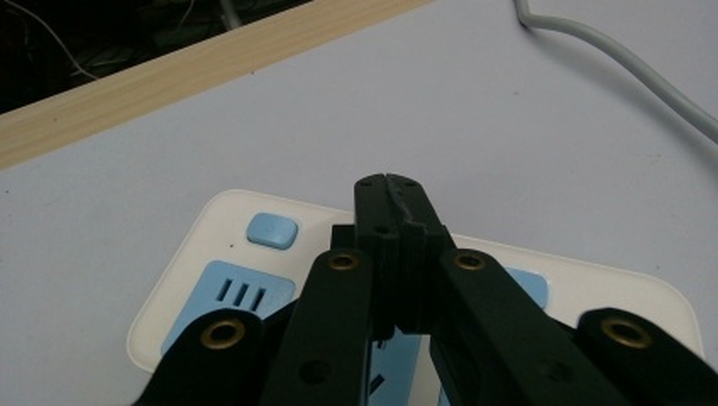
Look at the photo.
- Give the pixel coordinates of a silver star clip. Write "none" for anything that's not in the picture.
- none
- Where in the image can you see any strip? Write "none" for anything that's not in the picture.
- (220, 254)
